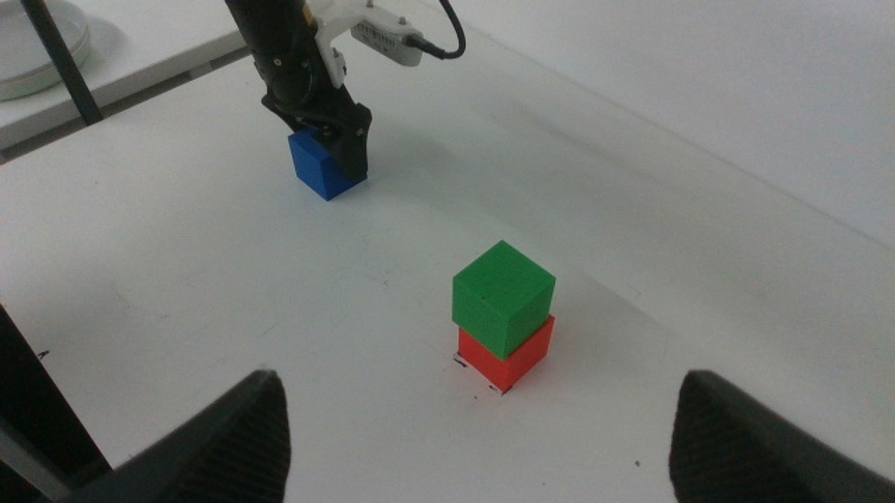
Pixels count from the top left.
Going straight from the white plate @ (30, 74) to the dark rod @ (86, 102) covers 9.4 centimetres.
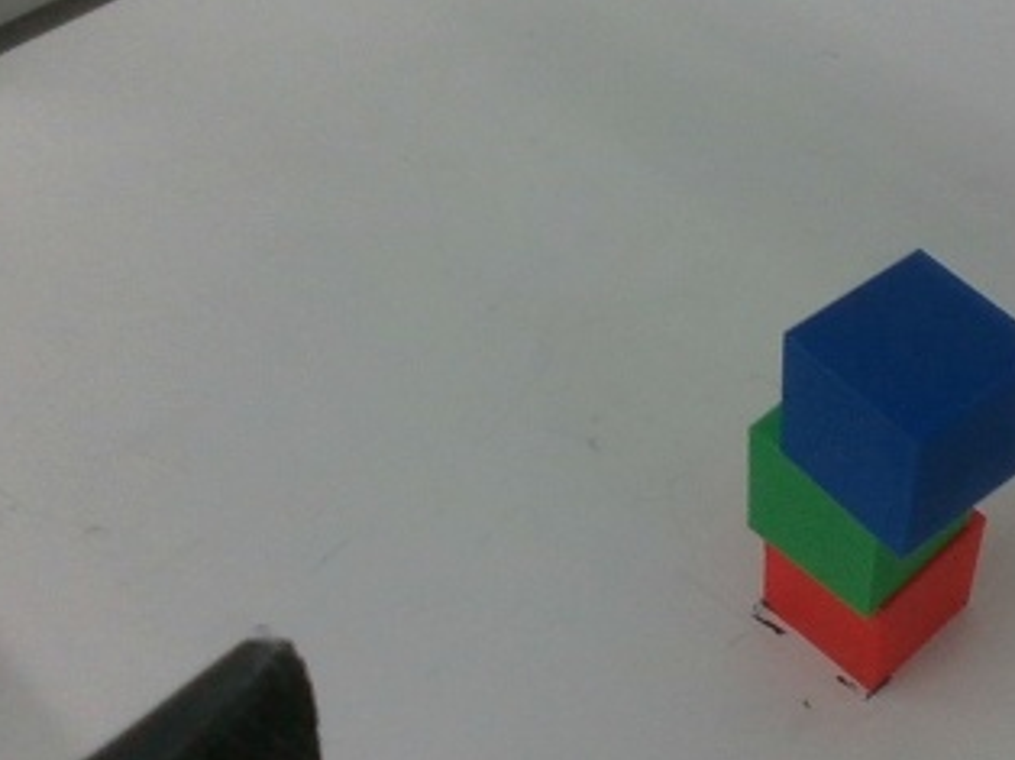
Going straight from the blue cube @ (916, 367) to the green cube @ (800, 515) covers 7.6 centimetres.
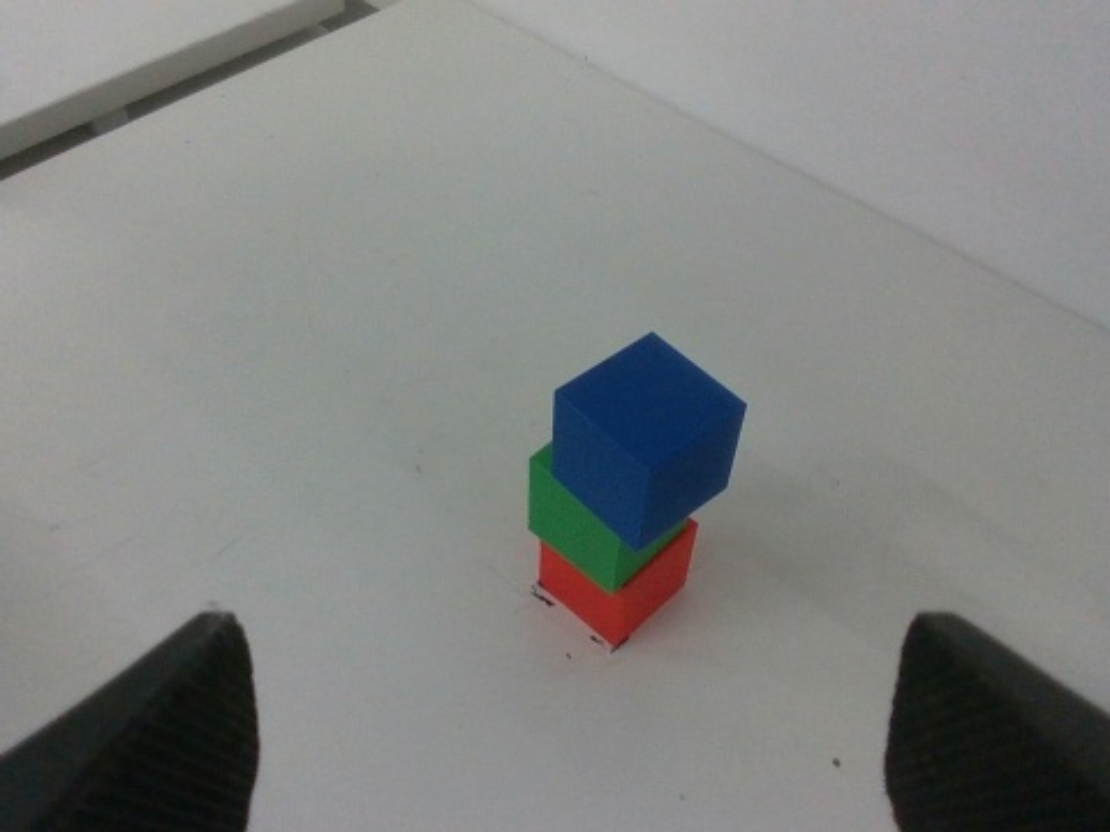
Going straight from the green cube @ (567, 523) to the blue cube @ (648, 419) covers 7.5 centimetres.
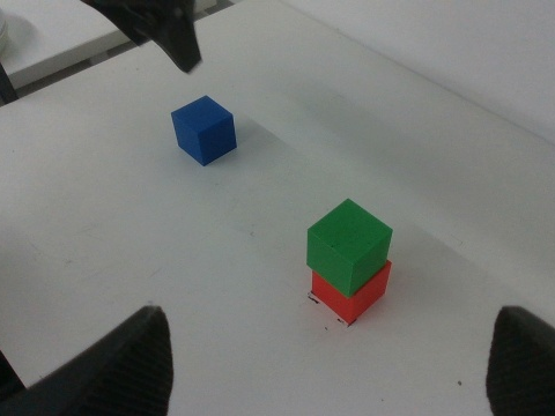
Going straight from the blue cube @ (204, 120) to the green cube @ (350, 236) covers 25.2 centimetres.
